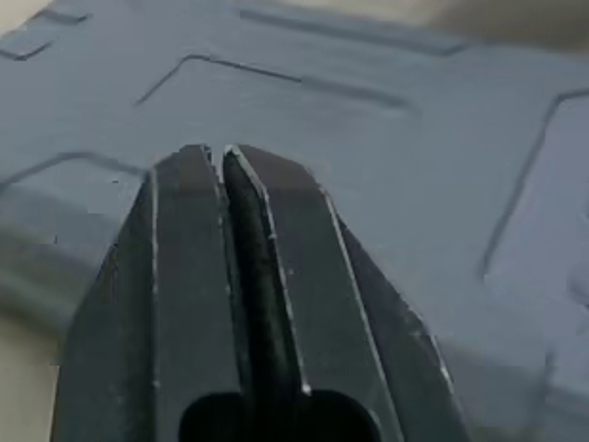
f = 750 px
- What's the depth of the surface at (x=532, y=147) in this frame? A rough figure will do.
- 7 inches
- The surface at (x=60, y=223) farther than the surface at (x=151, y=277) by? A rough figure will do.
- 4 inches
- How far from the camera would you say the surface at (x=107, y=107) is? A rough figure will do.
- 7 inches
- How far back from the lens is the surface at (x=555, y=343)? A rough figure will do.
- 5 inches
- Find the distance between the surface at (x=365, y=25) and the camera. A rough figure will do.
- 8 inches
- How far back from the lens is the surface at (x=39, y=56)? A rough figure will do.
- 8 inches
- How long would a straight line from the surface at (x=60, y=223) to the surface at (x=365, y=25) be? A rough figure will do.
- 4 inches
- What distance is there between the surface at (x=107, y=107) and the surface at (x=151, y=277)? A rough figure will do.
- 5 inches
